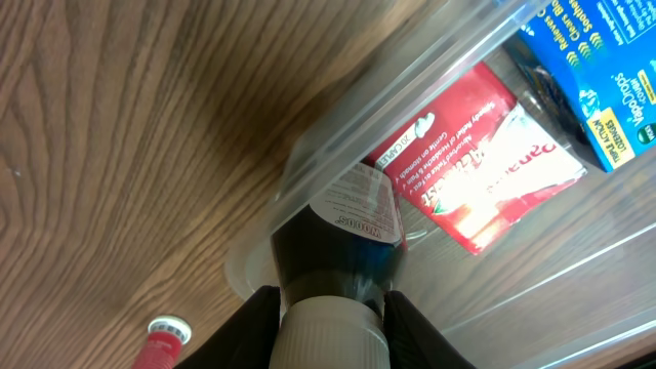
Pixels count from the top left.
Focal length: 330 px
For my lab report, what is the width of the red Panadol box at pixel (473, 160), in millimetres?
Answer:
67
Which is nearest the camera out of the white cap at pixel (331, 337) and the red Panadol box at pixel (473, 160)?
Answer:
white cap
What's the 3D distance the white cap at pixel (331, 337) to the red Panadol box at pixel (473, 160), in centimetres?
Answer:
12.3
